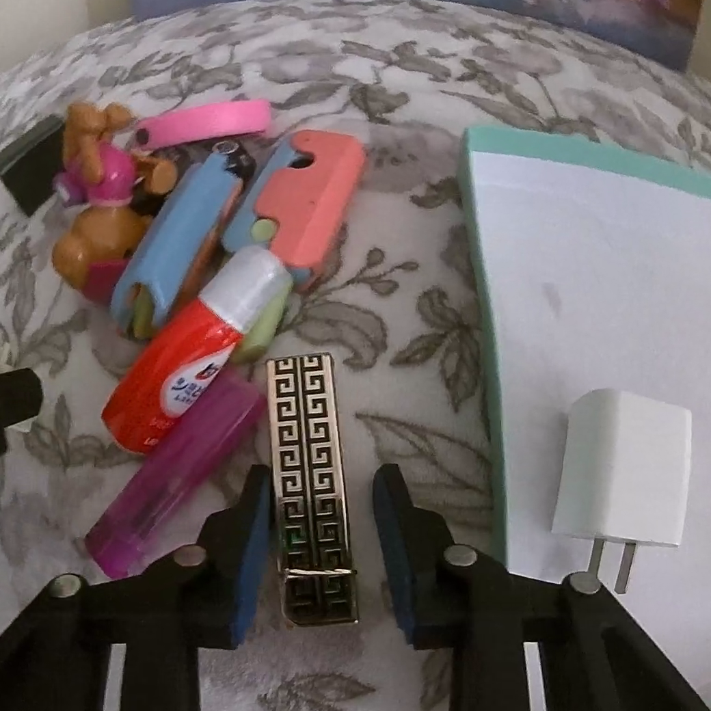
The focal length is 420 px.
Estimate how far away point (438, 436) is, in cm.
12.8
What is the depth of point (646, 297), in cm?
13.5
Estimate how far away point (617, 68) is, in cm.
21.3
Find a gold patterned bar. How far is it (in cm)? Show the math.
Pixel: (310, 484)
Edge pixels: (274, 493), (345, 487)
Apparent size = √((345 − 274)² + (493 − 487)²) = 71 px
Actual size ≈ 2.0 cm
Depth = focal length × actual size ÷ apparent size = 420 × 2.0 ÷ 71 = 11.8 cm
